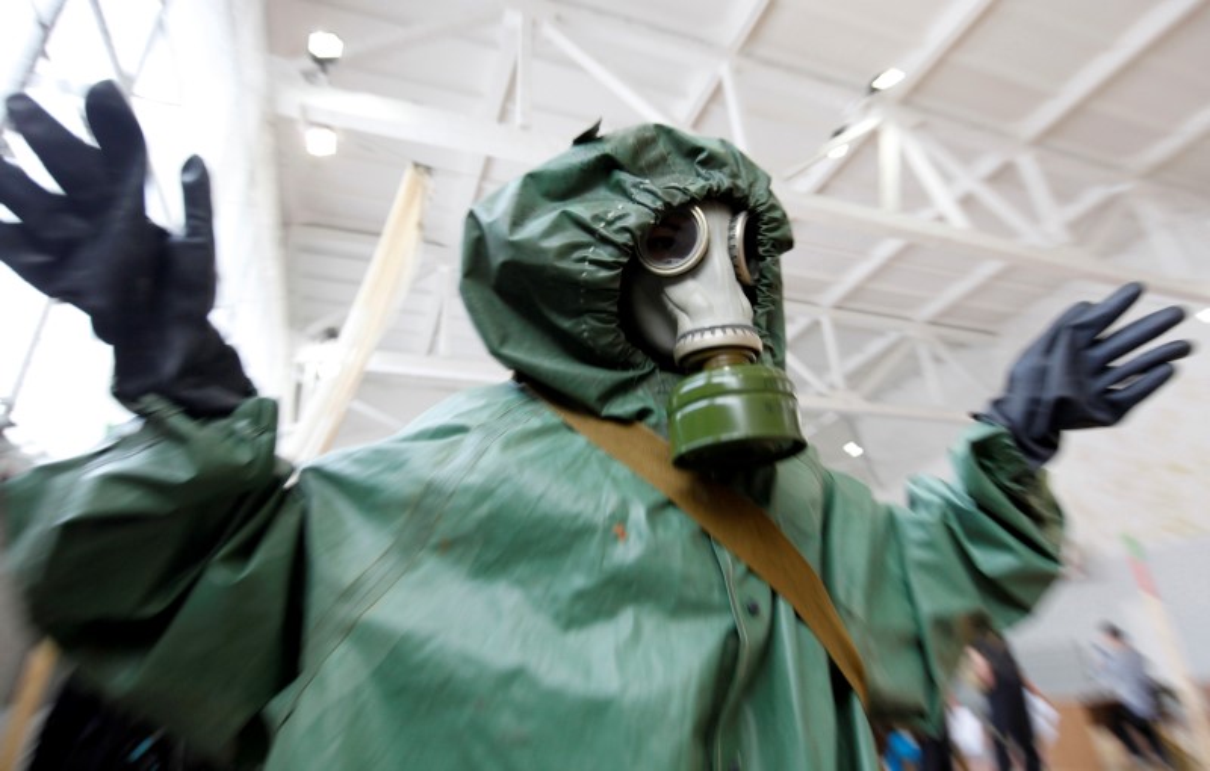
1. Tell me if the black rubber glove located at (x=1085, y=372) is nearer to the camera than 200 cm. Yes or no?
yes
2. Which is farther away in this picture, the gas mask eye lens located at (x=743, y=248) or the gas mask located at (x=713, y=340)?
the gas mask eye lens
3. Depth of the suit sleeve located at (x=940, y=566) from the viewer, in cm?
about 73.5 cm
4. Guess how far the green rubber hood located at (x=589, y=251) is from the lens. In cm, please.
about 68.3 cm
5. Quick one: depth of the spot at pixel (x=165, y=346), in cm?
about 50.0 cm
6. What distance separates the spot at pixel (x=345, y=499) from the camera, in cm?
about 59.5 cm
